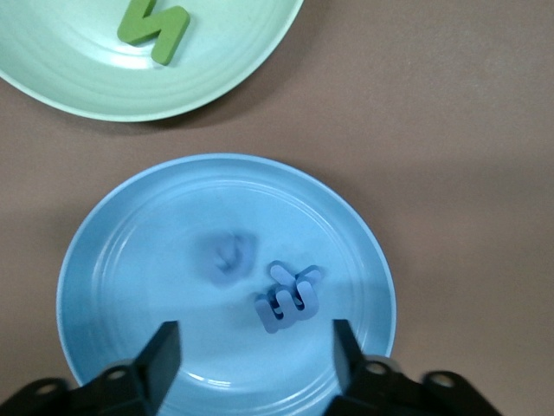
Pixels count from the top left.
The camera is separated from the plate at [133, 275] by 8.5 inches.
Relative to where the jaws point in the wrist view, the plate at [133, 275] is 0.4 inches up.
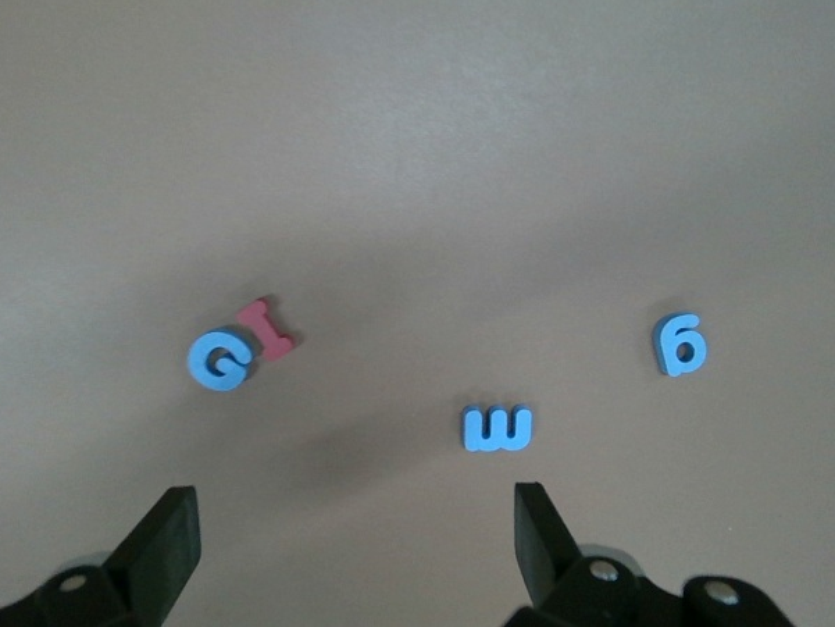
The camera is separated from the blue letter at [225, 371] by 11.0 inches.
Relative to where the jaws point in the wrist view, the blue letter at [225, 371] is 0.3 inches up.
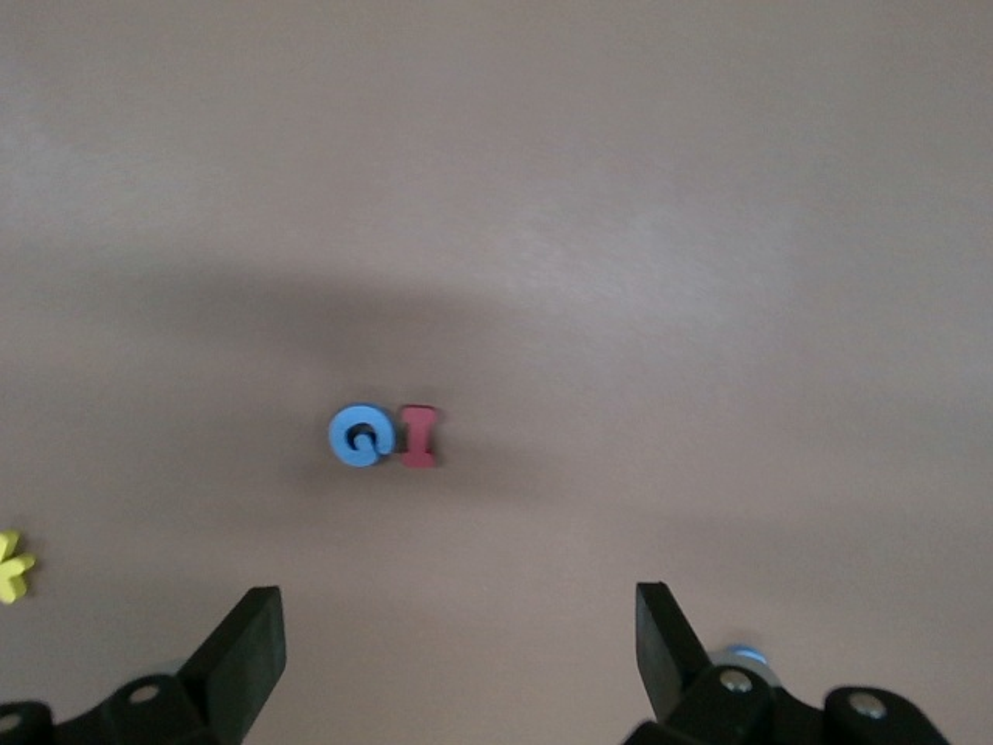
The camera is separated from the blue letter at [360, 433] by 12.1 inches.
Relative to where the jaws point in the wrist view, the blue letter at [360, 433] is 0.5 inches up.
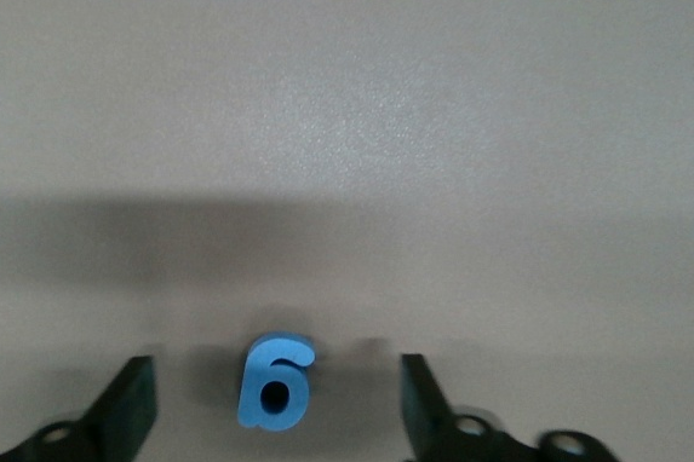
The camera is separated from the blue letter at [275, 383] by 6.4 inches.
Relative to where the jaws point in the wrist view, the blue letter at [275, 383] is 0.2 inches down.
